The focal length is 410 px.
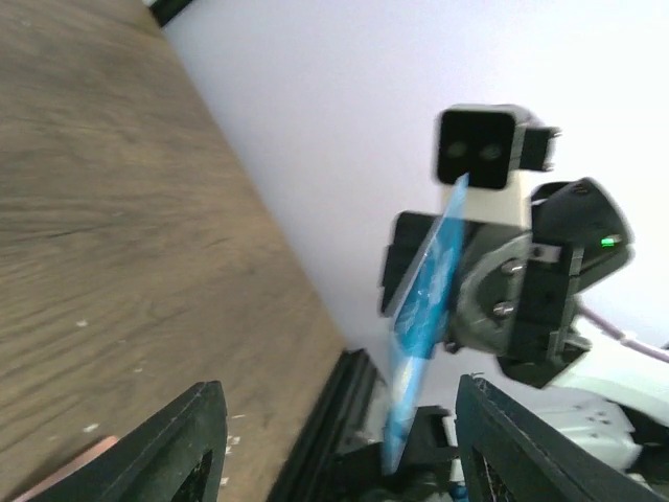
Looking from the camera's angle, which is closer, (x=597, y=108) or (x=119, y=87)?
(x=119, y=87)

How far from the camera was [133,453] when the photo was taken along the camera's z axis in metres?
0.061

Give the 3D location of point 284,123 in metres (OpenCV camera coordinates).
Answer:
(-0.098, -0.237, 0.741)

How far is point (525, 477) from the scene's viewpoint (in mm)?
62

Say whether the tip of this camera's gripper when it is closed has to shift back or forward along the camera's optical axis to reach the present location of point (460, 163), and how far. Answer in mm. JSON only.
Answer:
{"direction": "forward", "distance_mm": 128}

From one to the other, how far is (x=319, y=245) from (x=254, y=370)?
33.7cm

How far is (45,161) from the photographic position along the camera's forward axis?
35.6cm

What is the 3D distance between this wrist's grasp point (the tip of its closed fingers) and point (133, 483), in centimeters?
4.9

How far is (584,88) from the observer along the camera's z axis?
618 millimetres

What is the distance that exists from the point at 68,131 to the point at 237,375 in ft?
0.986

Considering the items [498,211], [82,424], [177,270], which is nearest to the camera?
[498,211]

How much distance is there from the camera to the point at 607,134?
62.0 cm

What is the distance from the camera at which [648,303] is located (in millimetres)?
644

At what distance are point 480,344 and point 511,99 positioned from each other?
583 millimetres

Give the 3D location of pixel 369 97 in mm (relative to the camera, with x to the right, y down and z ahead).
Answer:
(53, -269, 700)

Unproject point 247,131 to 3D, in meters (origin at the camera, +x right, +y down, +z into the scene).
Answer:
(-0.170, -0.229, 0.758)

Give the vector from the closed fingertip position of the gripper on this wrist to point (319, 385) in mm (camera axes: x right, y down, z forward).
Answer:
(-28, 152, 491)

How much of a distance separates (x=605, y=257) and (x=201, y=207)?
1.489ft

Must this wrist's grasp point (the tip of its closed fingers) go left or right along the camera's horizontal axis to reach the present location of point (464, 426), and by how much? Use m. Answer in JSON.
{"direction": "right", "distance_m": 0.027}

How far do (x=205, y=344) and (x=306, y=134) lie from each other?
447mm

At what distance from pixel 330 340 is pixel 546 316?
0.501m

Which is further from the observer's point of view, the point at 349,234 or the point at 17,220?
the point at 349,234

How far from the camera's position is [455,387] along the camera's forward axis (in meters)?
0.763

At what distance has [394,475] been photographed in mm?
438

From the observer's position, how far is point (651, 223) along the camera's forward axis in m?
0.624

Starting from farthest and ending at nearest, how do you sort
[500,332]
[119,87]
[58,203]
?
[119,87] → [58,203] → [500,332]

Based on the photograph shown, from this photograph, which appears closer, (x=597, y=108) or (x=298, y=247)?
(x=597, y=108)
